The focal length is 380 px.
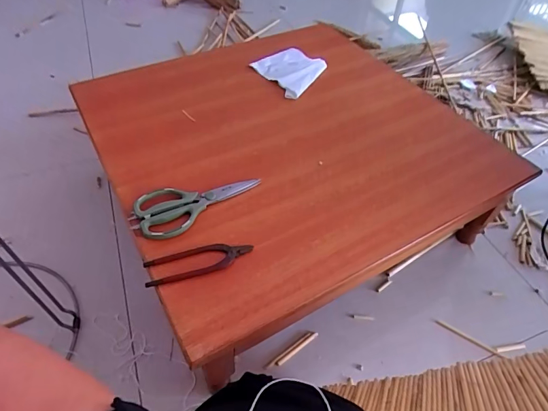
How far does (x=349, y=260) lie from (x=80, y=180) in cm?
79.5

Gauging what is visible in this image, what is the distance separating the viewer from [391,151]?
2.453 feet

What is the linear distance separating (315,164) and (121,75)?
0.524m

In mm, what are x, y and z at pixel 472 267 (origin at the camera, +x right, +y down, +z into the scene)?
(440, 137, 851)

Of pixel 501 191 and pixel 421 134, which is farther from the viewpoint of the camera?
pixel 421 134

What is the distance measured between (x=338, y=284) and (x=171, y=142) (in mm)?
418

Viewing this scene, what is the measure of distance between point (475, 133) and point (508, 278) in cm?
32.0

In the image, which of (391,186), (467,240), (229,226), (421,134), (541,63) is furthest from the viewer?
(541,63)

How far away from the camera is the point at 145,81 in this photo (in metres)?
0.883

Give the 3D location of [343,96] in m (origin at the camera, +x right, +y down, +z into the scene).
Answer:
(0.154, -0.242, 0.856)

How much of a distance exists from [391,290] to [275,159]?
14.75 inches

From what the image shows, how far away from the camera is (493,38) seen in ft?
5.167

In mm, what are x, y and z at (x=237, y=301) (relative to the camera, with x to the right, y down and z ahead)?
(-50, 132, 531)

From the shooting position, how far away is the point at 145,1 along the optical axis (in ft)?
5.631

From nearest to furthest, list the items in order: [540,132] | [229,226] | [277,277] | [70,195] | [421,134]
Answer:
[277,277] → [229,226] → [421,134] → [70,195] → [540,132]

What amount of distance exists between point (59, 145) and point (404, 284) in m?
1.000

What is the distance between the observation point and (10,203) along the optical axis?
1045mm

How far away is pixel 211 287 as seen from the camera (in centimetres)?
54.3

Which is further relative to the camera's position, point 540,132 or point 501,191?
point 540,132

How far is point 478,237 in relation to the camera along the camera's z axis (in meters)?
0.889

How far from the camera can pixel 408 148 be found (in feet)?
2.453

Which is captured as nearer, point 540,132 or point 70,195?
point 70,195

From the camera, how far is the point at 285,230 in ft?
2.010
